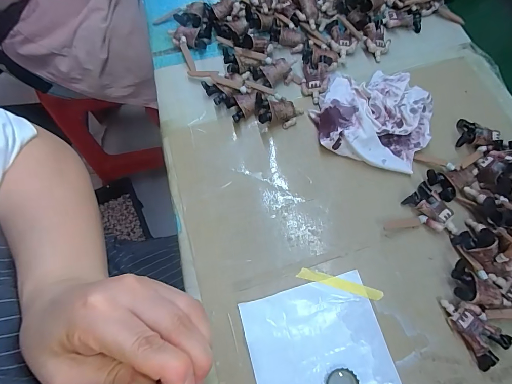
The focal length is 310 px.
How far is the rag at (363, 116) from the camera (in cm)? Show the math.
Edges: (309, 114), (432, 114)
Real span ≈ 14.4 cm
Span in pixels = 432 - 309 = 123 px
Depth = focal length * real span / span in pixels = 310 * 14.4 / 123 = 36.3 cm
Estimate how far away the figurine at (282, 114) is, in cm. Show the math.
Edges: (257, 113), (302, 113)
Real span ≈ 5.4 cm
Span in pixels = 302 - 257 = 45 px
Depth = focal length * real span / span in pixels = 310 * 5.4 / 45 = 37.2 cm
